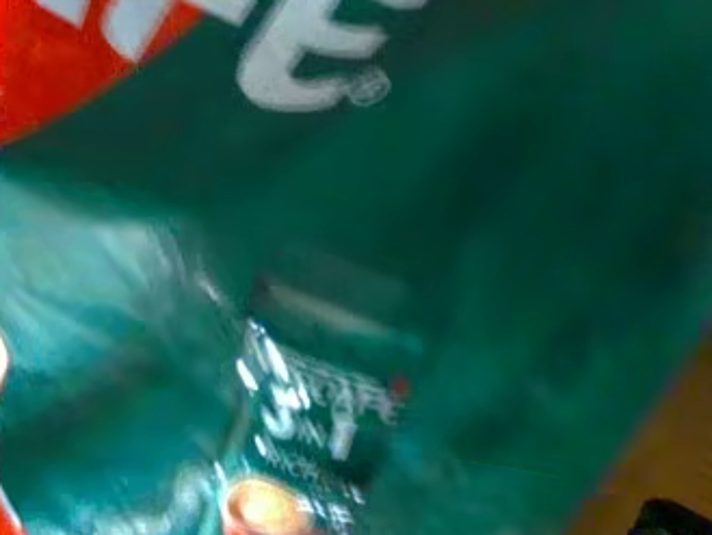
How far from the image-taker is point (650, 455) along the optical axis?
13.8 cm

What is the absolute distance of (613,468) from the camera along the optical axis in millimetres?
142

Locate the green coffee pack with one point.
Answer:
(459, 230)

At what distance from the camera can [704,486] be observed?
0.137 m

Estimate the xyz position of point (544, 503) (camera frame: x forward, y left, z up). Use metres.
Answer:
(0.148, -0.039, -0.049)

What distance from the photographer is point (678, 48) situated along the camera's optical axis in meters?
0.109

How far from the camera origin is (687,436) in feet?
0.441

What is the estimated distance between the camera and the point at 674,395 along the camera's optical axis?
13.3 cm

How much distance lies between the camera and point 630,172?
0.388 feet

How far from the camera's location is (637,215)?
0.398 ft

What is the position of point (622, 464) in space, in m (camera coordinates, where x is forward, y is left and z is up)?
(0.141, -0.052, -0.039)

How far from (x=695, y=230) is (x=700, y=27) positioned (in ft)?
0.106
